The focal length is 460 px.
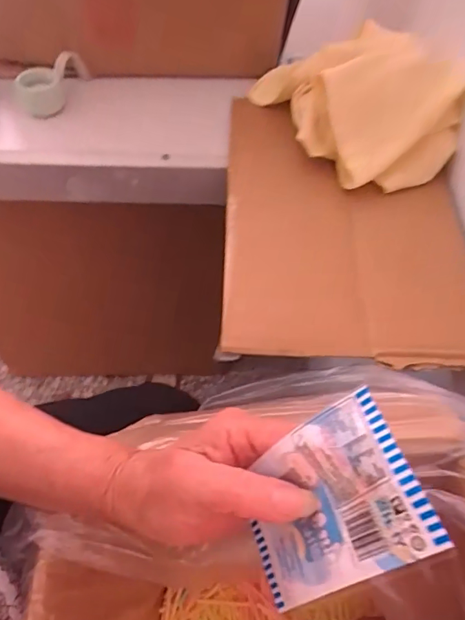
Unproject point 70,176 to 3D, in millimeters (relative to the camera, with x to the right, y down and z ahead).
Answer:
(-185, -151, 532)

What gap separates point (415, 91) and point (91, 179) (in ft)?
1.172

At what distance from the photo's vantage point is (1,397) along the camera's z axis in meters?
0.287

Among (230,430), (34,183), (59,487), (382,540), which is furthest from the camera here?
(34,183)

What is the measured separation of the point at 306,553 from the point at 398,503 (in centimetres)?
5.9

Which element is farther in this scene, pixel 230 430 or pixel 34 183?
pixel 34 183

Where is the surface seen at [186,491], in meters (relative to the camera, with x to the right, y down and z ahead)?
(-0.021, 0.085, 0.213)

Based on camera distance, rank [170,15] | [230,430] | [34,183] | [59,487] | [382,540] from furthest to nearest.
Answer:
[34,183], [170,15], [59,487], [230,430], [382,540]

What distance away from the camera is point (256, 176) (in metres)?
0.509

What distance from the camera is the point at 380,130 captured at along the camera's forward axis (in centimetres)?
48.8

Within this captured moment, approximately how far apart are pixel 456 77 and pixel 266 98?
0.695ft

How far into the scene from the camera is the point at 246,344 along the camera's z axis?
393mm

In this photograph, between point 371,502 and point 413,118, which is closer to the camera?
point 371,502

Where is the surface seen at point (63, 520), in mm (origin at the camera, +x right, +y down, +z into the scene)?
(-110, 137, 292)

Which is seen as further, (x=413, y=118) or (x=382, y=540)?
(x=413, y=118)

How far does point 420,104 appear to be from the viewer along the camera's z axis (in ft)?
1.619

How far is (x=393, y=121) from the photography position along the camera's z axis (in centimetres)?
49.2

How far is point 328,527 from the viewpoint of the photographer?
0.652 feet

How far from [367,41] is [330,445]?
18.33 inches

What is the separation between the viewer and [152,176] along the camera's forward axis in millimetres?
530

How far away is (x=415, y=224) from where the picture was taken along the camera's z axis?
47.4 centimetres

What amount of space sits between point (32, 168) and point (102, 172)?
0.078m

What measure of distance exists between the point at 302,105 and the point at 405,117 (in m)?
0.107
